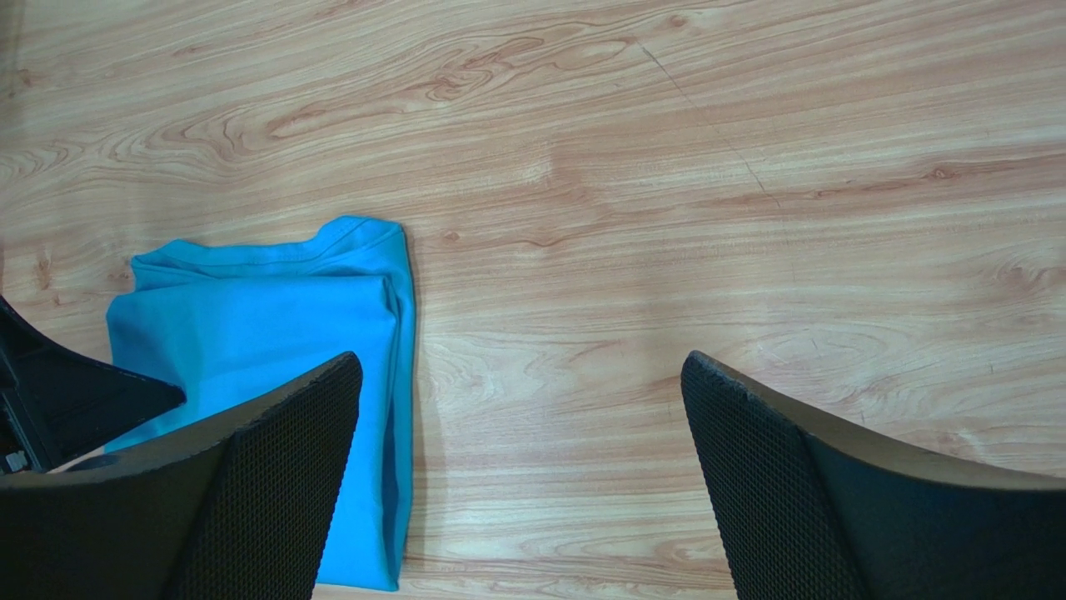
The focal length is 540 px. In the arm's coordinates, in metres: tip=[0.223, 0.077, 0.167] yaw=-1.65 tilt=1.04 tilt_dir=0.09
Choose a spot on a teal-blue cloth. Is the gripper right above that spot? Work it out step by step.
Teal-blue cloth: pixel (235, 315)
Where the gripper would land: (606, 365)
Gap right in the picture ≈ -0.238 m
Gap up in the picture ≈ 0.032 m
Picture right, in the arm's axes = (cos(yaw), sin(yaw)) = (cos(-1.65), sin(-1.65)) = (-0.079, -0.997)
Picture up, in the arm's axes = (-sin(yaw), cos(yaw)) = (0.997, -0.079)
Move = gap right × picture right + gap up × picture up = -0.238 × (-0.079, -0.997) + 0.032 × (0.997, -0.079) = (0.051, 0.235) m
Target = tip + move = (0.223, 0.077) + (0.051, 0.235) = (0.274, 0.312) m
Distance to move = √(0.051² + 0.235²) = 0.240 m
Lined up (within 0.02 m)? 0.240 ≥ 0.02, so no
